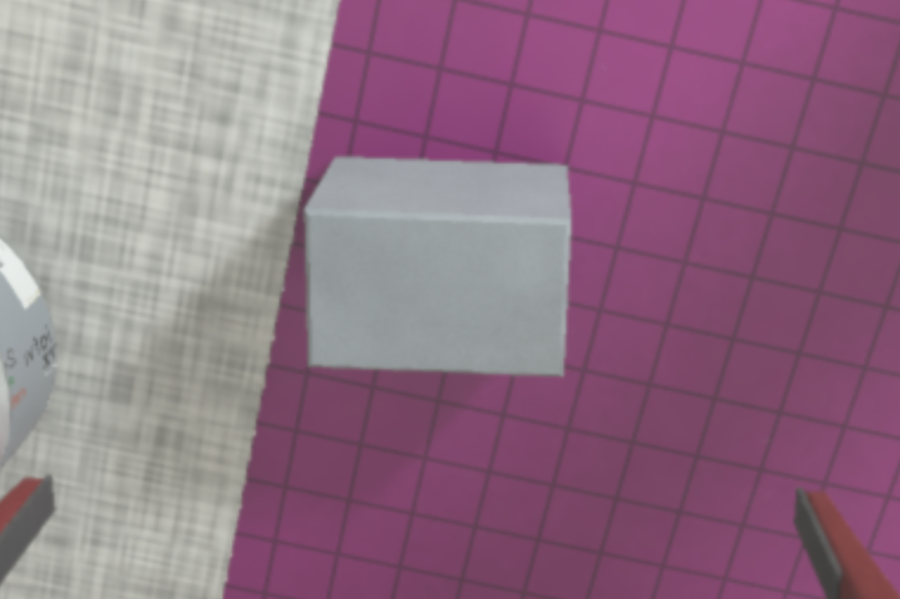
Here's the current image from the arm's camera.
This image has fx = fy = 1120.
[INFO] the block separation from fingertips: 10.9 cm
